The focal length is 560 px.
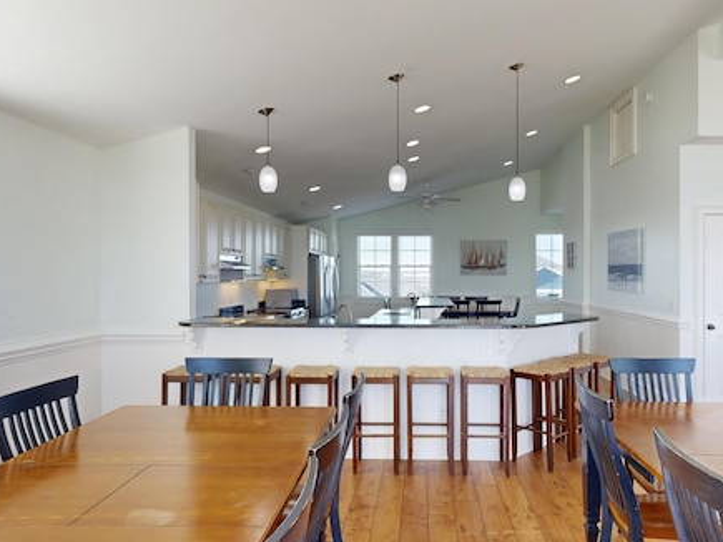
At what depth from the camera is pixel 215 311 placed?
6368mm

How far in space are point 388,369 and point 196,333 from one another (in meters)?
1.59

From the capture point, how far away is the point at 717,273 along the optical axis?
4803 millimetres

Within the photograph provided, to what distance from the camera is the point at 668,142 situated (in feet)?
16.5

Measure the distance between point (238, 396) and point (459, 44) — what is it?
8.83 ft

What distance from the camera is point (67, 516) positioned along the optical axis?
1505 mm

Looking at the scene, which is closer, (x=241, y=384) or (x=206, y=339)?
(x=241, y=384)

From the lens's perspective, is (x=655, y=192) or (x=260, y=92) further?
(x=655, y=192)

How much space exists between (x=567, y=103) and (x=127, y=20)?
184 inches

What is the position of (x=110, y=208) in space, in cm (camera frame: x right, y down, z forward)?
(-204, -51, 481)

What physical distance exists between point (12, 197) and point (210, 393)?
6.71 feet

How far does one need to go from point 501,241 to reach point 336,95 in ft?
23.6

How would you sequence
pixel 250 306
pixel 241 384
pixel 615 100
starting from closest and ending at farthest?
pixel 241 384
pixel 615 100
pixel 250 306

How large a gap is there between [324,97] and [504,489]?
10.2 ft

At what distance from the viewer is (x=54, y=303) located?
4.28m

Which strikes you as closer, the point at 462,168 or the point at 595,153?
the point at 595,153

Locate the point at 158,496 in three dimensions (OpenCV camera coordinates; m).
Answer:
(-0.56, 0.63, 1.63)

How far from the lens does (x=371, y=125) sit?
529cm

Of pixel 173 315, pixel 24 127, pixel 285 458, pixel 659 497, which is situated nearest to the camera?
pixel 285 458

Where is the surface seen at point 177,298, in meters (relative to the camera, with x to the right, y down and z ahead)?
(-1.49, 0.22, 4.73)

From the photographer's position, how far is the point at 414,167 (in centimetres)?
791

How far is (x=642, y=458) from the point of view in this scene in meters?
1.89

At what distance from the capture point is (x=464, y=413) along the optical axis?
389 centimetres
